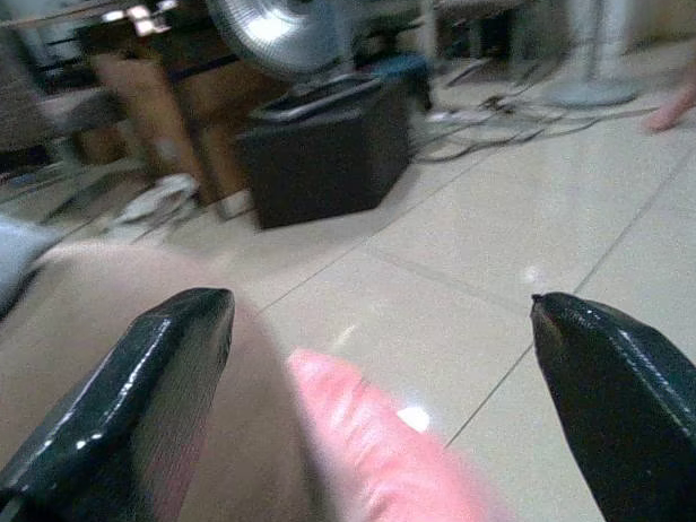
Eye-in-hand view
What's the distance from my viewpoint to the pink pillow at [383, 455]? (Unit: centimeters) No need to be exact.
Looks like 34 cm.
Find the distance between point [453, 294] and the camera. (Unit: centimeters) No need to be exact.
The camera is 98 cm from point [453, 294].
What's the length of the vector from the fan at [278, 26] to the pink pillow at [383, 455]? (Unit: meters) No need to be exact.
Roughly 1.14 m in a straight line.
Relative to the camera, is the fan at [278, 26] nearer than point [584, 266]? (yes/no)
No
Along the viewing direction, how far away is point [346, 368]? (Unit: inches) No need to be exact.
It's 17 in away.
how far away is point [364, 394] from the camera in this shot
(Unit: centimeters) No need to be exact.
About 40 cm from the camera.
